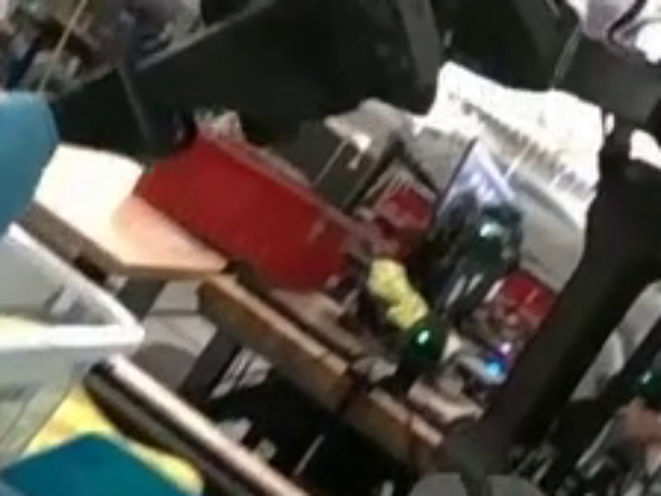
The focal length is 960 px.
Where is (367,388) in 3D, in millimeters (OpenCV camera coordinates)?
(77, 284, 1904)

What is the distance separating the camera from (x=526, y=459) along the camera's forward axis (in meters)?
0.71

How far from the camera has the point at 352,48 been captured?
0.36 metres

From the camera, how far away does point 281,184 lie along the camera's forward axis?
2305 millimetres

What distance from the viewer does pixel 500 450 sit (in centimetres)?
70.4

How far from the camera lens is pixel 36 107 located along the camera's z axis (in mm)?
373

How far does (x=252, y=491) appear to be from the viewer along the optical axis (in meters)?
0.82

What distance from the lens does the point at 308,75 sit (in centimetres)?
36.6

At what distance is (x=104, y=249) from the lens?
1566 millimetres

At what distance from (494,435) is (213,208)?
64.88 inches

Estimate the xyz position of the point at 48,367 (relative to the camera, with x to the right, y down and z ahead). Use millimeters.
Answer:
(-119, 52, 411)

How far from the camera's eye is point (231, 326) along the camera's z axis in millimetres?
1951

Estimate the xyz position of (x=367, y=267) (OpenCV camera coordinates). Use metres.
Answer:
(0.103, 0.057, 2.559)

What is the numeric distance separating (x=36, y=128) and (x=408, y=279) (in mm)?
2181
